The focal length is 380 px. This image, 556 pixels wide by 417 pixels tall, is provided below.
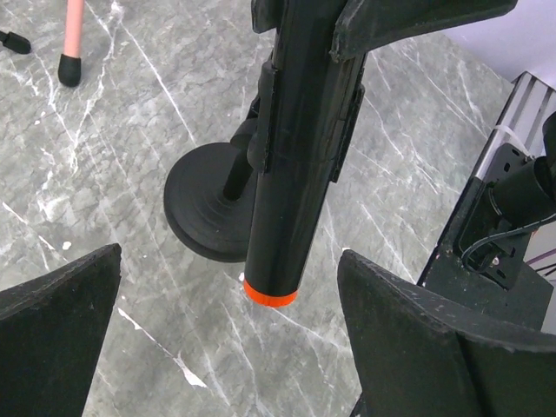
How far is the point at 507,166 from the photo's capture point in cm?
48.6

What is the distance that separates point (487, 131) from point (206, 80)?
0.38 meters

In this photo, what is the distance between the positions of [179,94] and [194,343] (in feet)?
0.80

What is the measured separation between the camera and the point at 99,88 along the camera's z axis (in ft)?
1.15

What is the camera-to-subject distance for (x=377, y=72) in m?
0.50

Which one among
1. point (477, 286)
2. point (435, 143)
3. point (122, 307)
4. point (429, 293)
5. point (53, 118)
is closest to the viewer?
point (429, 293)

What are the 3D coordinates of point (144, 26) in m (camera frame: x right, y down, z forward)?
(-0.149, -0.203, 0.406)

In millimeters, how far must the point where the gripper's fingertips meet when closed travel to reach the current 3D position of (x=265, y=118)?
60

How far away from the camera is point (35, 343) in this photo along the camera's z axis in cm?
8.4

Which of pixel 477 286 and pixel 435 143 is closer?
pixel 477 286

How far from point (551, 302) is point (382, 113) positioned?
27.1 centimetres

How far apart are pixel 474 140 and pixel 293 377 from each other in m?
0.39

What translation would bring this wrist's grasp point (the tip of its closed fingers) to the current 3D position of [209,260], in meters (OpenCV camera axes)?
(-0.038, 0.025, 0.166)

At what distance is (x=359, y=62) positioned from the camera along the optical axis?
5.68 inches

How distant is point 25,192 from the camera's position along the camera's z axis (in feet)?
0.93

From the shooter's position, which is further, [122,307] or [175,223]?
[175,223]

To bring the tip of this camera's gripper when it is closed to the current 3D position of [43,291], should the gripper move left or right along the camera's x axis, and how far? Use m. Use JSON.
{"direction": "left", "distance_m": 0.040}

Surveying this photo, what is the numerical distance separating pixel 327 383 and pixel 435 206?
23.1cm

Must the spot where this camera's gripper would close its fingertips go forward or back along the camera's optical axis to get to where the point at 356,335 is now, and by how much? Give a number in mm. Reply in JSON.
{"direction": "back", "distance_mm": 22}

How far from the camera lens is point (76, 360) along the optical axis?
0.345 ft

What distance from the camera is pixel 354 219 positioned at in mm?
382

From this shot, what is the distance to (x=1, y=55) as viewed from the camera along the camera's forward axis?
1.086 ft

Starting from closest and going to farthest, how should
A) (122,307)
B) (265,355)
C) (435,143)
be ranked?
(122,307) → (265,355) → (435,143)

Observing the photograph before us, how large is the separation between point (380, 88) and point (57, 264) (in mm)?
417

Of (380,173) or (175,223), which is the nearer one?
(175,223)

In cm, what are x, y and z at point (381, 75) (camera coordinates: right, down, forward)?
(13.4, -17.3, 50.1)

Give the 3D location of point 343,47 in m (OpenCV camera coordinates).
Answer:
(0.021, -0.053, 0.126)
